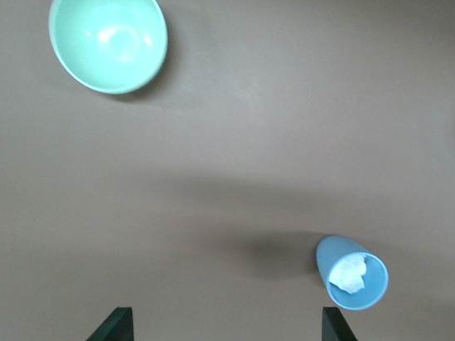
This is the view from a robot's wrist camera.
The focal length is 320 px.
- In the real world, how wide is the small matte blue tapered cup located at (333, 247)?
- 0.104 m wide.
